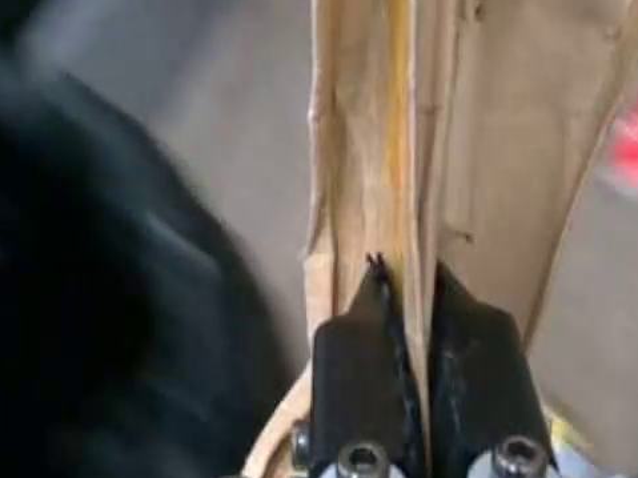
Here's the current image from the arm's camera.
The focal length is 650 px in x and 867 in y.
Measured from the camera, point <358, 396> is 10.5 centimetres away.
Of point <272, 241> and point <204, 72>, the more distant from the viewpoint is point <204, 72>.
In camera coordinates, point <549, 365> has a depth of 57.1 centimetres.
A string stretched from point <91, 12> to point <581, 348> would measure 69.0 centimetres.
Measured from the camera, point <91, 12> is 88.5 centimetres away.
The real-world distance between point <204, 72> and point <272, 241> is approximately 34.8 centimetres.
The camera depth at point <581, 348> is 56.8 centimetres.
